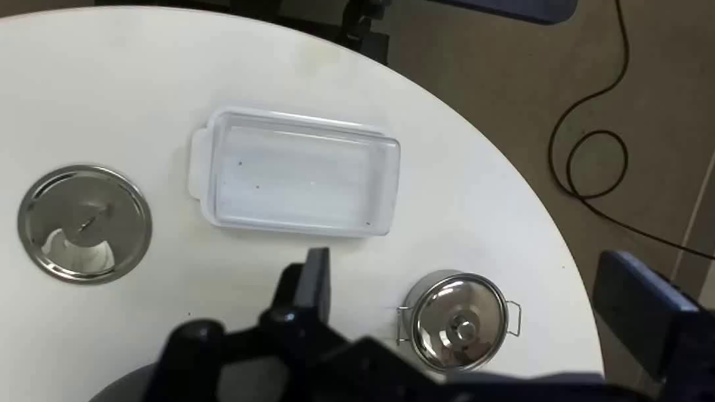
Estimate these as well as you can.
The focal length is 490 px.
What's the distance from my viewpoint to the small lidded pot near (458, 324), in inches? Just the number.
17.4
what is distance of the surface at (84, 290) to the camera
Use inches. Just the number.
16.1
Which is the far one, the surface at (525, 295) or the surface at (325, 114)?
surface at (525, 295)
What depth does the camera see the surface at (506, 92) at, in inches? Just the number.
49.3
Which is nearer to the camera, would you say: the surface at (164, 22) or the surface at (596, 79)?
surface at (164, 22)
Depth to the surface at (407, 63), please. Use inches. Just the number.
46.8
